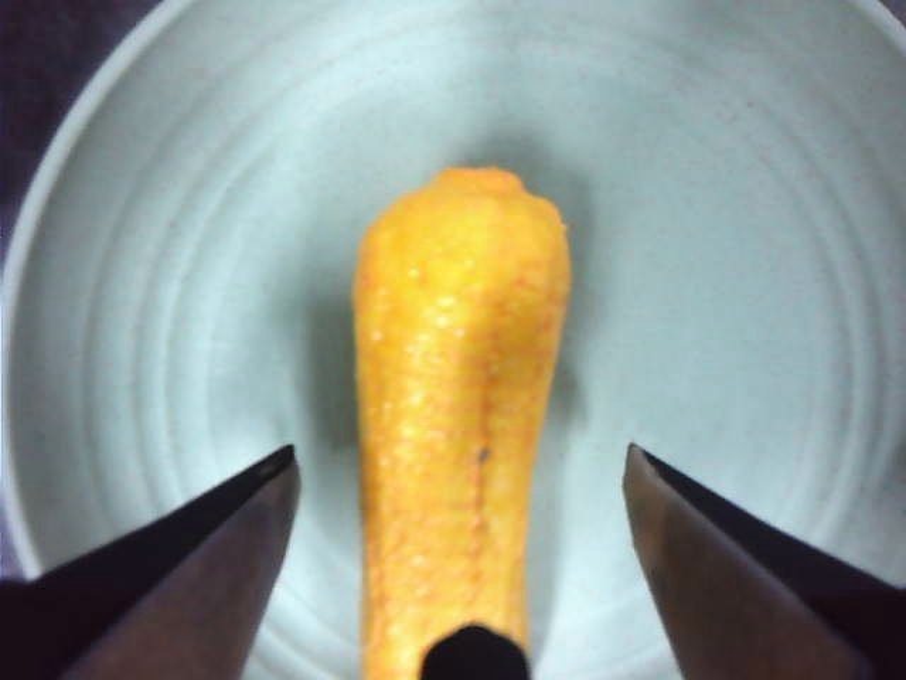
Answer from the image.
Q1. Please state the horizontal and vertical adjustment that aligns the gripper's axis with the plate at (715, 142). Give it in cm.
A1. Shift 5.5 cm to the right and 6.2 cm up.

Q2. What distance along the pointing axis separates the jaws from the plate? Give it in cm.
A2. Around 3.0 cm forward.

